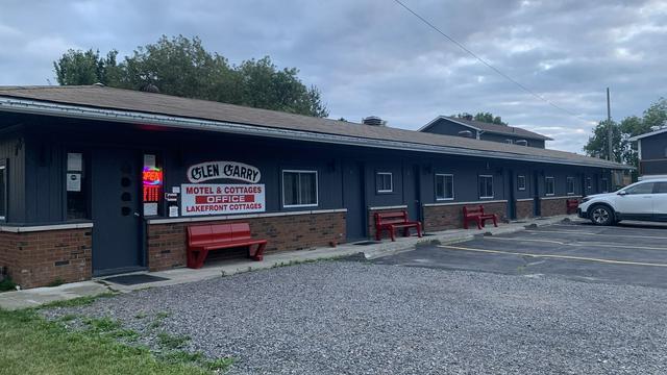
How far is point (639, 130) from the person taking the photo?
62969mm

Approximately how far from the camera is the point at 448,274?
9133 millimetres

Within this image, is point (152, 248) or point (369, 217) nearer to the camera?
point (152, 248)

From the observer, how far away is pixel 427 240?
46.5 ft

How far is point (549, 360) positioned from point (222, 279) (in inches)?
224

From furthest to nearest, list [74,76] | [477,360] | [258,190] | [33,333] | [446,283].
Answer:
1. [74,76]
2. [258,190]
3. [446,283]
4. [33,333]
5. [477,360]

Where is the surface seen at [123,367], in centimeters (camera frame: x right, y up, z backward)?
(-177, -152, -433)

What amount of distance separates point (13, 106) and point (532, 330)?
277 inches

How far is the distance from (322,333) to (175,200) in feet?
18.4

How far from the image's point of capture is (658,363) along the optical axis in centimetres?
441

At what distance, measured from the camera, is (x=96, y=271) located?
349 inches

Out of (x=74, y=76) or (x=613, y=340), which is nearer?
(x=613, y=340)

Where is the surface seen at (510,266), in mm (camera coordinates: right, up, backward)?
(3581, -1595, -10391)

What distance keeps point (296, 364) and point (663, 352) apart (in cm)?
334

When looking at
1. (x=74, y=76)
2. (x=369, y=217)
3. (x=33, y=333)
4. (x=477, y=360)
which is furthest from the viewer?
(x=74, y=76)

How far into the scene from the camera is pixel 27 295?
742 centimetres

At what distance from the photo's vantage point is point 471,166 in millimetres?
19297

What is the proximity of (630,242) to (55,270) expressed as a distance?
554 inches

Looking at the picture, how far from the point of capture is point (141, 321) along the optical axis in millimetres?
5895

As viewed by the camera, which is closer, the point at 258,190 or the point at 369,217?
the point at 258,190

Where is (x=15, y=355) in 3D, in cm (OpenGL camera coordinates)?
(-289, -153, -465)

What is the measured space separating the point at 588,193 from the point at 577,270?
21.6 metres

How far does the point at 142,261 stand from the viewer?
9.46 metres
